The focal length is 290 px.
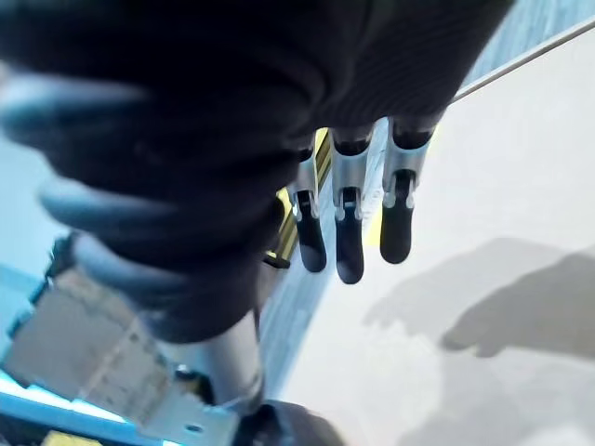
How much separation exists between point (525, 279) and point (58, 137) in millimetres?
180

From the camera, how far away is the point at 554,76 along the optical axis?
0.562ft

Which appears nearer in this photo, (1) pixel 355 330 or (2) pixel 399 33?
(2) pixel 399 33

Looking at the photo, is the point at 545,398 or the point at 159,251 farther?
the point at 545,398

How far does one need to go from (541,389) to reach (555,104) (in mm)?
154

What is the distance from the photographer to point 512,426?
116mm

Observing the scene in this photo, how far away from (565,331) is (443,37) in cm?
12.5

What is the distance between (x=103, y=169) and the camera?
54 millimetres

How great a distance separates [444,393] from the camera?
0.14 m

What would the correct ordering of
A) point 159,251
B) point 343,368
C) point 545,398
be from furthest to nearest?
point 343,368, point 545,398, point 159,251

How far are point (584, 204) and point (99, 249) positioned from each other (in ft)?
0.63

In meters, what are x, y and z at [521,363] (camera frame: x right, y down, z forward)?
(0.101, 0.053, 0.124)

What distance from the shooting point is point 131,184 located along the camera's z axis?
0.186 ft

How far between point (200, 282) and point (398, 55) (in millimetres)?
74

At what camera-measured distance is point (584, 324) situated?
0.11m

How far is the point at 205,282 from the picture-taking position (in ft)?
0.26

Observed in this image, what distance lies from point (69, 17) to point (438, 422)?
0.604ft

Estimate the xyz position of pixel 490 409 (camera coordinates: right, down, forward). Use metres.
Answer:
(0.088, 0.073, 0.125)

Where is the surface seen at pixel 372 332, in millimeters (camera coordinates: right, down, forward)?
(60, 63, 198)

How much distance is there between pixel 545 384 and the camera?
114 millimetres

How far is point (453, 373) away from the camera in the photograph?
5.66 inches

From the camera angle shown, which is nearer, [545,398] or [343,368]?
[545,398]

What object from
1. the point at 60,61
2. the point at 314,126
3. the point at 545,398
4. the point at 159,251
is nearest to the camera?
the point at 60,61
